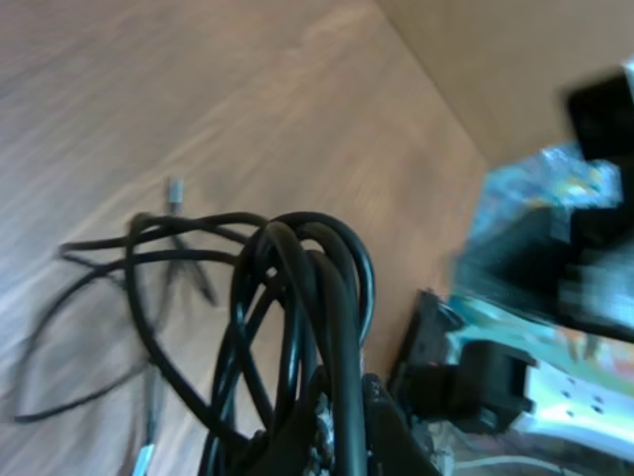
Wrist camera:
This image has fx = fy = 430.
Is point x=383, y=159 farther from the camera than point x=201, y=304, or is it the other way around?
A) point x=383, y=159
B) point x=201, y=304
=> A
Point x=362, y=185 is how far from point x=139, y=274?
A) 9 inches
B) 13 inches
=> B
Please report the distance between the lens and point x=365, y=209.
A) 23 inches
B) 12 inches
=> A
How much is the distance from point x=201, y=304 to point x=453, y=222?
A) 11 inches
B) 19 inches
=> B
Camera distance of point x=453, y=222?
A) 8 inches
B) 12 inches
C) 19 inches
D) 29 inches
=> D
